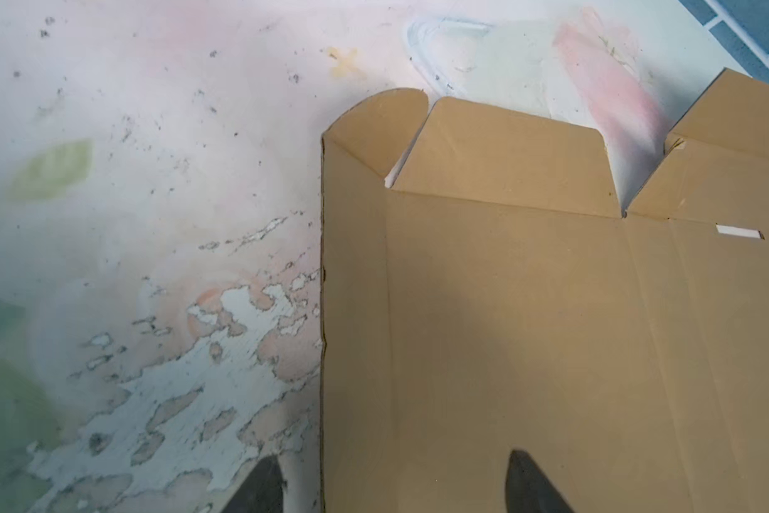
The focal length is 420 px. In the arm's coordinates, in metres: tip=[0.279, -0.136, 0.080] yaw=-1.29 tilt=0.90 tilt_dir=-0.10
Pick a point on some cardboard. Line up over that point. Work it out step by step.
Cardboard: pixel (655, 351)
Going straight down, the gripper lands at: (299, 441)
Gap right in the image ≈ 0.204 m
Gap up in the image ≈ 0.035 m
Image right, in the arm's axes = (cos(yaw), sin(yaw)) = (cos(-1.29), sin(-1.29)) = (0.277, -0.961)
Image up, in the arm's axes = (-sin(yaw), cos(yaw)) = (0.961, 0.277)
Move = gap right * image right + gap up * image up = 0.204 * (0.277, -0.961) + 0.035 * (0.961, 0.277) = (0.090, -0.186) m
New position = tip + move = (0.279, -0.136) + (0.090, -0.186) = (0.369, -0.322) m
Distance to move = sqrt(0.090^2 + (-0.186)^2) = 0.207 m
Lined up before the move (within 0.02 m)? 0.207 >= 0.02, so no
